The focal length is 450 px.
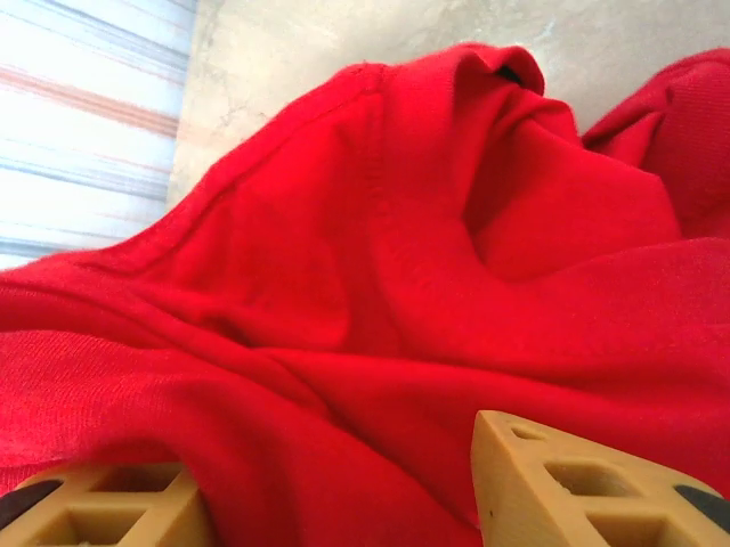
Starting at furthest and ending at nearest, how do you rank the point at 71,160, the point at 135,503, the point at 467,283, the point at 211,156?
the point at 71,160 → the point at 211,156 → the point at 467,283 → the point at 135,503

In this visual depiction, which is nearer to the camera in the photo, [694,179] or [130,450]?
[130,450]

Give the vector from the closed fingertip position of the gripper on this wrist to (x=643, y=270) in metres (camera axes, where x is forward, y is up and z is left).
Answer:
(0.026, 0.034, -0.075)

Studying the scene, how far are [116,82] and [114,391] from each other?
0.747m

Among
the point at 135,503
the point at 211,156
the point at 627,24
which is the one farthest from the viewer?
the point at 211,156

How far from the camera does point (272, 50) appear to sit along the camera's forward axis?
1.474 feet

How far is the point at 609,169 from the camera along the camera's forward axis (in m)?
0.135

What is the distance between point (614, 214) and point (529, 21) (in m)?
0.139

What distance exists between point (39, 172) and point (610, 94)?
71.3 centimetres

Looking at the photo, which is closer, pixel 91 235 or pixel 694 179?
pixel 694 179

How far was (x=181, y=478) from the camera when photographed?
2.62 inches

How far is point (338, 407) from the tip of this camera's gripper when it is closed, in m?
0.014

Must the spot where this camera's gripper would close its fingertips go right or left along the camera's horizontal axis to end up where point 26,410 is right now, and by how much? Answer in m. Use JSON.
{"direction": "left", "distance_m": 0.050}

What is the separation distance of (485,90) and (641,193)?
0.056 m

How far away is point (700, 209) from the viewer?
137 mm

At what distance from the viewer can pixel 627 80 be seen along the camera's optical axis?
0.598ft

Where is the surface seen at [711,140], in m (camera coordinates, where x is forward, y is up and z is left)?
(0.132, 0.039, -0.104)

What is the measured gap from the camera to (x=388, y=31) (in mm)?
308

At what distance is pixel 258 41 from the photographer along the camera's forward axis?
0.480 meters

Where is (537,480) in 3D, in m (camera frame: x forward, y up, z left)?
(0.065, -0.031, -0.026)

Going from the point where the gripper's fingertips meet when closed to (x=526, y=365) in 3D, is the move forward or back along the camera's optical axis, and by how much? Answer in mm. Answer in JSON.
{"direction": "forward", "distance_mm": 24}

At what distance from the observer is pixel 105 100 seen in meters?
0.662

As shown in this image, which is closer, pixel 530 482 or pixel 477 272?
pixel 530 482

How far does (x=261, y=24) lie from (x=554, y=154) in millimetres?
440

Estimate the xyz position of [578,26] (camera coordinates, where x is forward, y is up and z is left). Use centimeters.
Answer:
(20.1, 11.0, -9.8)

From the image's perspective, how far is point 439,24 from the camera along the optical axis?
27.0 centimetres

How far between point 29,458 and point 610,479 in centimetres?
8.8
